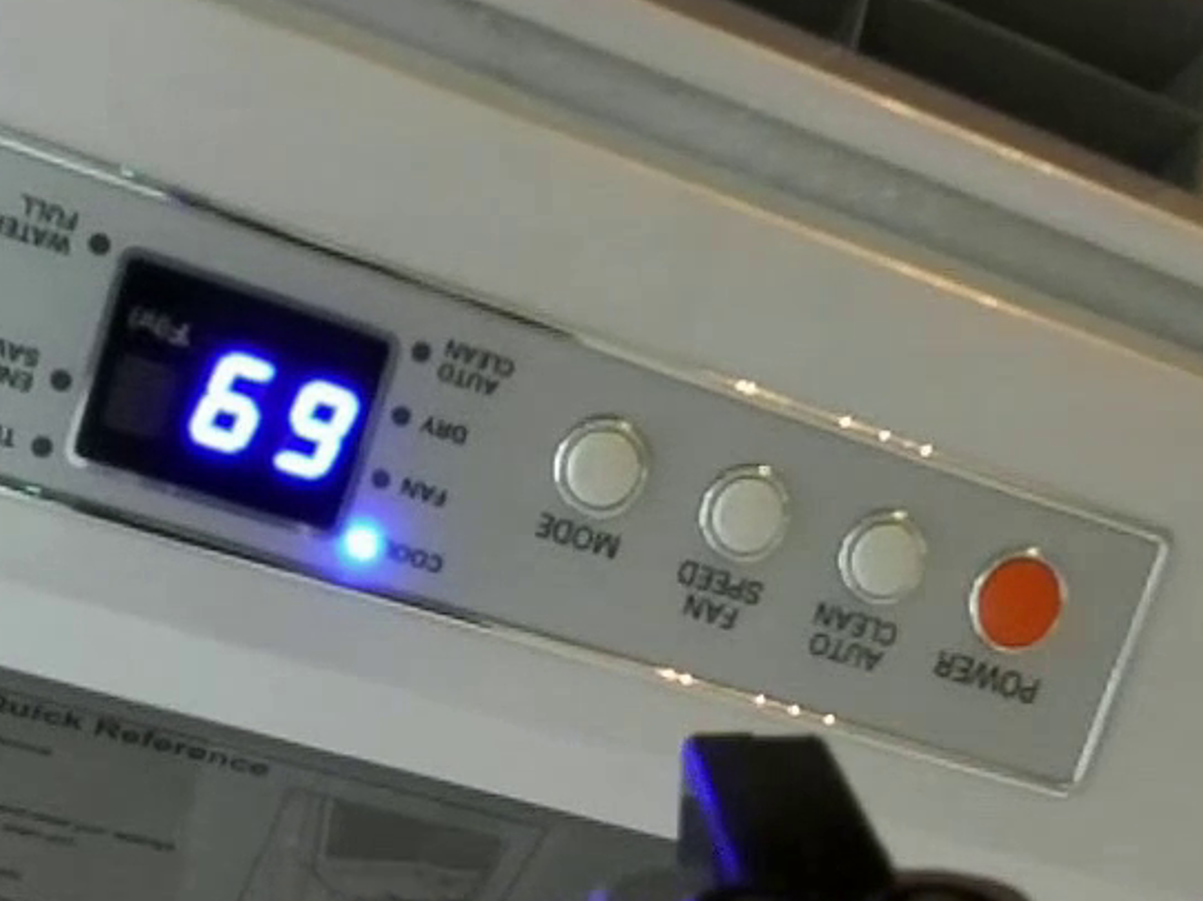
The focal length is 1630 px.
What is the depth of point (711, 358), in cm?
25.5
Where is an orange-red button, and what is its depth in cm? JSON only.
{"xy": [1022, 586], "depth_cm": 27.6}
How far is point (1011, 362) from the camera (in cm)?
26.5
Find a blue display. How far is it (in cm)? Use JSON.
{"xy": [231, 387], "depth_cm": 24.2}
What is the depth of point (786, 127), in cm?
25.5
